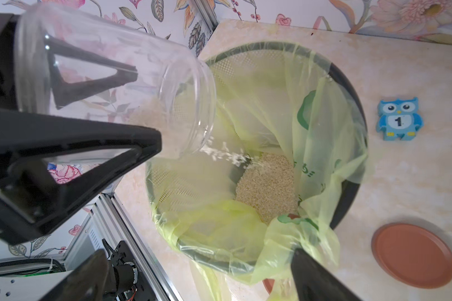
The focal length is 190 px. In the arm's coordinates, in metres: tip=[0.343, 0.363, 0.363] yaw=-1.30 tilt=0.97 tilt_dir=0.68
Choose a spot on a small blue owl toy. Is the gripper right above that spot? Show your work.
Small blue owl toy: pixel (399, 123)
Going straight down, the gripper lands at: (249, 253)
Gap right in the picture ~ 0.213 m
Gap up in the picture ~ 0.186 m
Picture right, in the arm's axes = (cos(yaw), sin(yaw)) = (cos(-1.30), sin(-1.30)) = (0.267, -0.964)
Picture up, in the arm's axes = (-sin(yaw), cos(yaw)) = (0.964, 0.267)
Move = gap right * picture right + gap up * picture up = 0.213 * (0.267, -0.964) + 0.186 * (0.964, 0.267) = (0.236, -0.156) m
Target = tip + move = (0.343, 0.363) + (0.236, -0.156) = (0.579, 0.207) m
Distance to move = sqrt(0.236**2 + (-0.156)**2) = 0.283 m
Lined up (within 0.02 m)? 0.283 >= 0.02, so no
